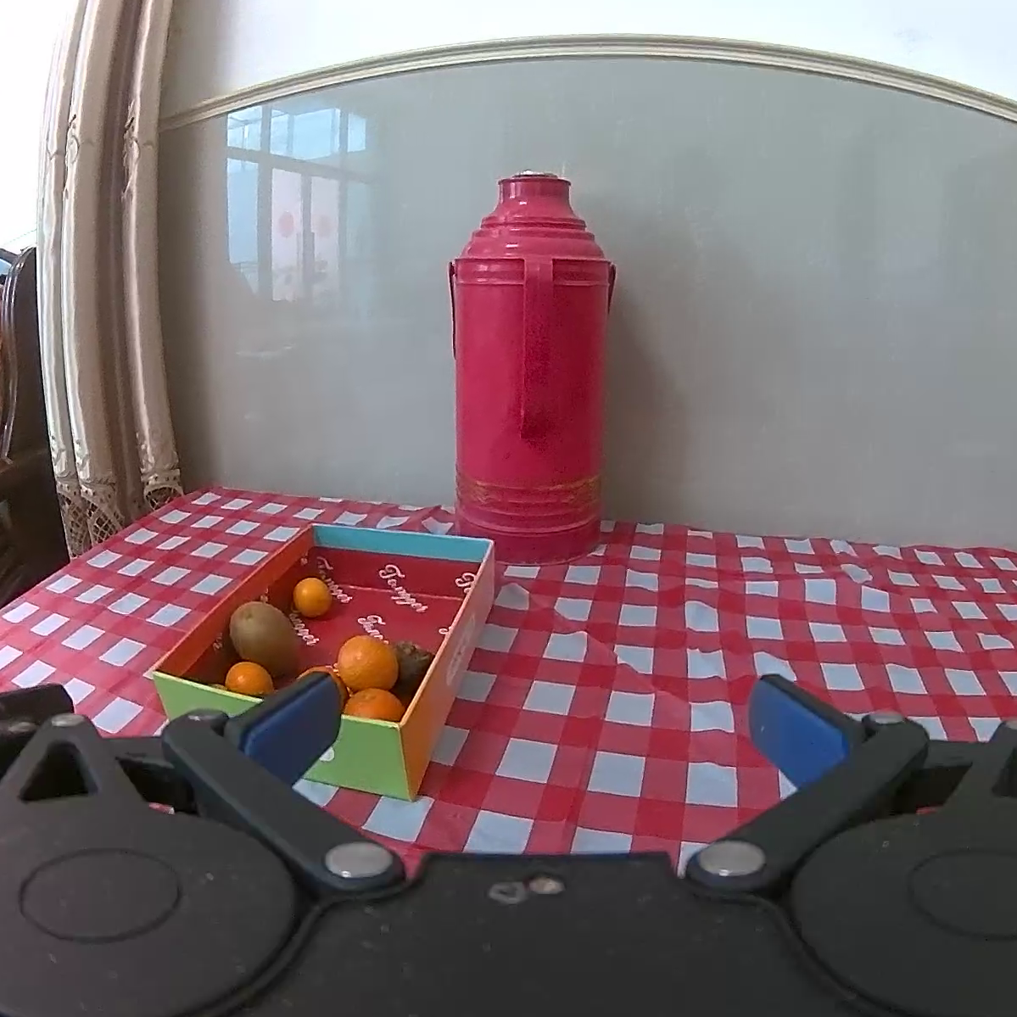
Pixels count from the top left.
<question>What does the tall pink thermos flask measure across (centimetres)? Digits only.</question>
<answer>13.6</answer>
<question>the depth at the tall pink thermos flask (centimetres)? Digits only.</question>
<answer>47.2</answer>
